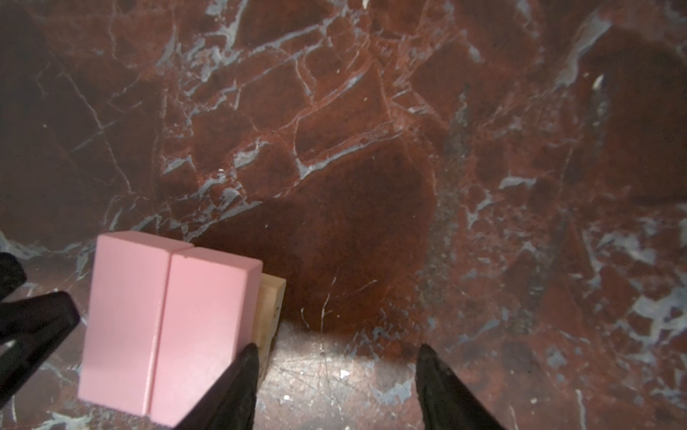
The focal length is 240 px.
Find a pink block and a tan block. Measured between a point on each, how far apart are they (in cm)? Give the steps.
Pink block: at (213, 284), depth ≈ 8.6 cm
Tan block: at (273, 285), depth ≈ 10.2 cm
Gap in the image plane ≈ 1.8 cm
Depth gap = 10.2 - 8.6 = 1.6 cm
Distance = sqrt(gap in the image plane^2 + depth gap^2) = sqrt(1.8^2 + 1.6^2) = 2.4 cm
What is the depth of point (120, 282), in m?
0.089
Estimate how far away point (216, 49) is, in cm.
11.2
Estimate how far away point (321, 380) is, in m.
0.114
